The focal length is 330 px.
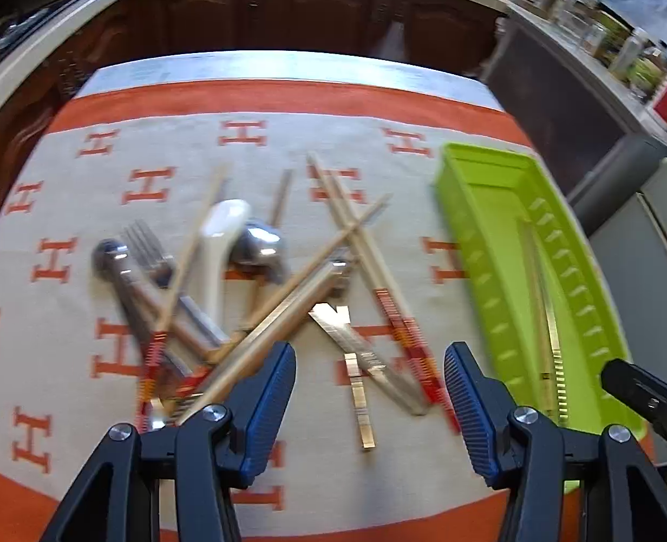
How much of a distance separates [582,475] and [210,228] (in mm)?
246

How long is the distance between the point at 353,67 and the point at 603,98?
565mm

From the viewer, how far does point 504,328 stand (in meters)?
0.210

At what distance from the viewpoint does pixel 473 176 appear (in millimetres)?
306

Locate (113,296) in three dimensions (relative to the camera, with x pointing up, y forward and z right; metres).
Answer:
(-0.020, 0.210, -0.166)

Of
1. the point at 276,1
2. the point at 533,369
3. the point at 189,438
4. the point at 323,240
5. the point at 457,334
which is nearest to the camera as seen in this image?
the point at 189,438

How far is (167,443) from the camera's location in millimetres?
72

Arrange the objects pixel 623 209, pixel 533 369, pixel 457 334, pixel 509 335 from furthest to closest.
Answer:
pixel 623 209 > pixel 457 334 > pixel 509 335 > pixel 533 369

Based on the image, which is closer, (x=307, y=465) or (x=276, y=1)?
(x=307, y=465)

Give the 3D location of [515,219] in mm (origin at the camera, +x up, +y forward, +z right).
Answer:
(53, 302, 185)

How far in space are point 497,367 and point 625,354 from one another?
0.122 m

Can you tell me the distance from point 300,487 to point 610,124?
2.670ft

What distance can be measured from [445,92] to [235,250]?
0.393 m

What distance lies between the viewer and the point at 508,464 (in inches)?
2.41

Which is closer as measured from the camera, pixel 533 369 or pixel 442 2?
pixel 533 369

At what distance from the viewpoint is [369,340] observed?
22.4 cm

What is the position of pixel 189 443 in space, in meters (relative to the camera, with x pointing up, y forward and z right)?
(-0.040, 0.066, -0.035)

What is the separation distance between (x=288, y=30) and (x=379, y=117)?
2.251 ft

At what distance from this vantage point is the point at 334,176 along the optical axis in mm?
291

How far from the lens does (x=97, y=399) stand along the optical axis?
17.2cm

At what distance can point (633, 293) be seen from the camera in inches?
18.61

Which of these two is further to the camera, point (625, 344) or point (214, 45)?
point (214, 45)

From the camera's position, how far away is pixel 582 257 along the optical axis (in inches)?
9.47
